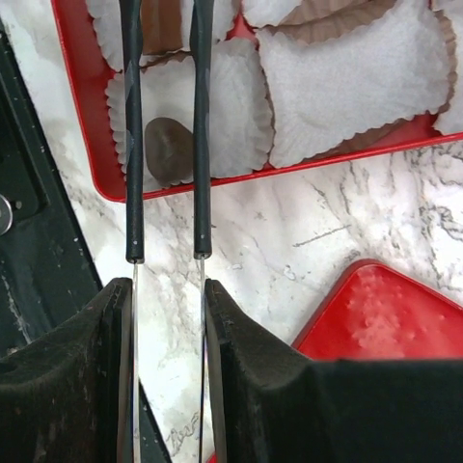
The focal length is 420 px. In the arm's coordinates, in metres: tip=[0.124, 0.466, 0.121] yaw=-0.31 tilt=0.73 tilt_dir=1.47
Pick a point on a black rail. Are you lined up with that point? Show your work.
Black rail: at (13, 251)
Spot straight below the gripper: (207, 237)
Gap right in the picture ~ -0.129 m
Gap up in the picture ~ -0.011 m
Picture right, in the arm's axes = (cos(yaw), sin(yaw)) = (cos(-0.31), sin(-0.31)) = (0.952, -0.305)
Picture up, in the arm's axes = (-sin(yaw), cos(yaw)) = (0.305, 0.952)
Move = gap right * picture right + gap up * picture up = -0.129 * (0.952, -0.305) + (-0.011) * (0.305, 0.952) = (-0.126, 0.029) m
Goal = tip + move = (0.124, 0.466) + (-0.126, 0.029) = (-0.002, 0.495) m
Length of the move = sqrt((-0.126)**2 + 0.029**2) = 0.129 m
Lined up (within 0.02 m)? 0.129 >= 0.02, so no
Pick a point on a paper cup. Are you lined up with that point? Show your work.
Paper cup: at (236, 116)
Spot straight below the gripper: (207, 237)
Gap right in the picture ~ 0.017 m
Gap up in the picture ~ 0.068 m
Picture right, in the arm's axes = (cos(yaw), sin(yaw)) = (cos(-0.31), sin(-0.31)) = (0.952, -0.305)
Picture up, in the arm's axes = (-sin(yaw), cos(yaw)) = (0.305, 0.952)
Move = gap right * picture right + gap up * picture up = 0.017 * (0.952, -0.305) + 0.068 * (0.305, 0.952) = (0.037, 0.060) m
Goal = tip + move = (0.124, 0.466) + (0.037, 0.060) = (0.161, 0.526) m
Length of the move = sqrt(0.037**2 + 0.060**2) = 0.070 m
Lined up (within 0.02 m)? 0.070 >= 0.02, so no
